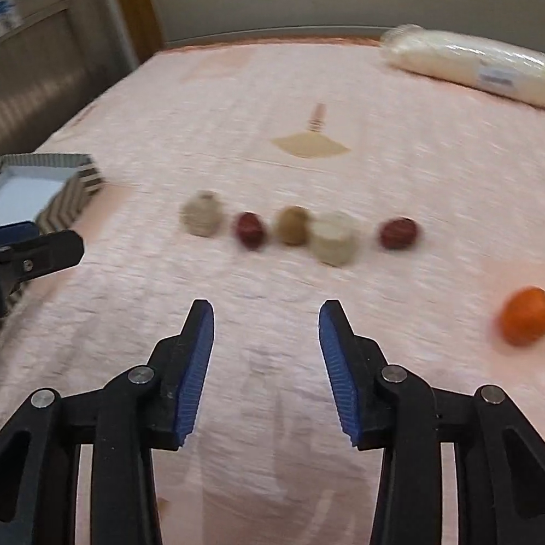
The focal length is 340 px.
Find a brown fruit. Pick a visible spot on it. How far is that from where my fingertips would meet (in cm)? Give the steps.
Where the fingertips would meet: at (262, 318), depth ≈ 12.9 cm
Brown fruit: at (250, 233), depth ≈ 22.2 cm
Ahead = object depth - fingertip depth = 22.2 - 12.9 = 9.3 cm
Right of the fingertips ≈ -0.7 cm
Down from the fingertips ≈ -3.1 cm
Total distance = sqrt(ahead^2 + right^2 + down^2) = sqrt(9.3^2 + (-0.7)^2 + (-3.1)^2) = 9.8 cm
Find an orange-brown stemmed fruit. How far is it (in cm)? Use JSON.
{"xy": [526, 319], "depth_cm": 12.9}
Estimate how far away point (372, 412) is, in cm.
7.0
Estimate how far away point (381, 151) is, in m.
0.28
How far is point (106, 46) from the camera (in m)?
0.68
